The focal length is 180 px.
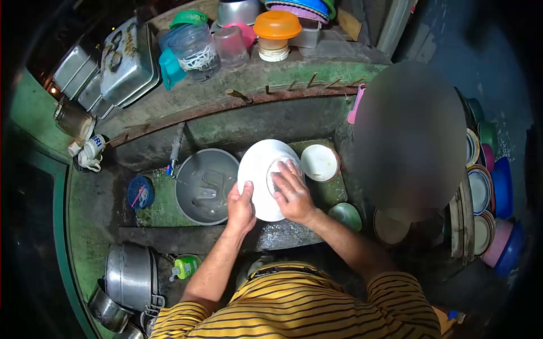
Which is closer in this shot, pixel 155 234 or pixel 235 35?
pixel 235 35

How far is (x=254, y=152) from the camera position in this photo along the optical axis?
17.59 inches

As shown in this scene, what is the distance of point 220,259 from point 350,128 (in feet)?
2.315

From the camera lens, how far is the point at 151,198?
947 mm

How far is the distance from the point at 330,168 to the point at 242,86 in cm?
63.2

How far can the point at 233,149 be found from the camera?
2.959ft

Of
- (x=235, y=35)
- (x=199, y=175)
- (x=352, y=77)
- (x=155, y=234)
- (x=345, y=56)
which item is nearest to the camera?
(x=235, y=35)

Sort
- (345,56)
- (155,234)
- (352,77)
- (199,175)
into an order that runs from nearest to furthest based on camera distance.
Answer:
(345,56)
(352,77)
(155,234)
(199,175)

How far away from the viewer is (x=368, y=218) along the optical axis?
642 mm

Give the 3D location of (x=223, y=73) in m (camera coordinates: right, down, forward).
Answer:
(-0.144, -0.284, 0.451)

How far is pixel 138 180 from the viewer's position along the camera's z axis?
96.2 centimetres

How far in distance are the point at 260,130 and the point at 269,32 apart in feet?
1.641

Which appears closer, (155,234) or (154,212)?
(155,234)

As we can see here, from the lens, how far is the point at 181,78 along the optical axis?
444mm

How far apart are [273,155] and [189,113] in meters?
0.359

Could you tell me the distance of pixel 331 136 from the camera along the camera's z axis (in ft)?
3.119

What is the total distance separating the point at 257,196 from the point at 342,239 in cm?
23.2

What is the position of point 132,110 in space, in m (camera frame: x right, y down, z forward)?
(-0.528, -0.220, 0.481)

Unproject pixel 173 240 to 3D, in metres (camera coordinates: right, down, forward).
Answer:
(-0.462, 0.337, 0.679)

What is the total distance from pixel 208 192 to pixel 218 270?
1.951 feet

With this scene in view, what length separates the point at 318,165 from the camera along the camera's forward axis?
0.914m

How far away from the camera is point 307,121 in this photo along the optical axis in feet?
2.584
